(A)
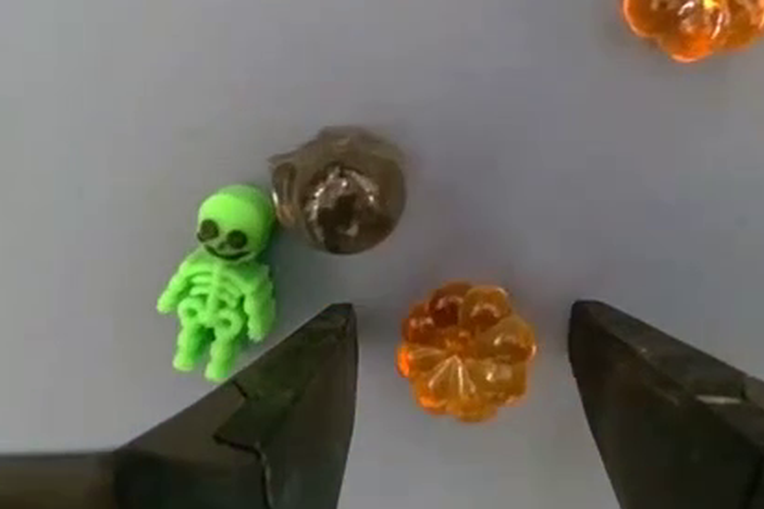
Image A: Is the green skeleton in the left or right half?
Left.

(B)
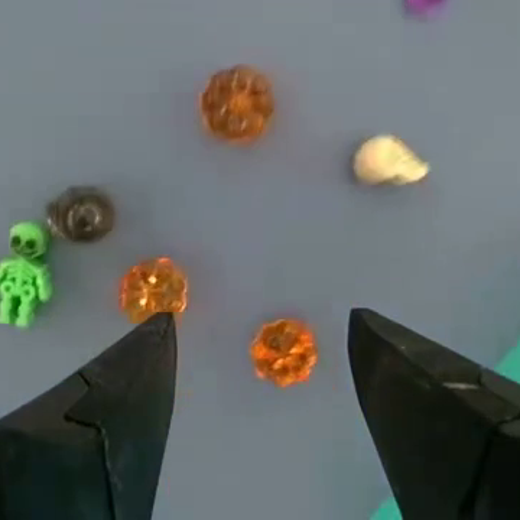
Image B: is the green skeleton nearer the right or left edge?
Left.

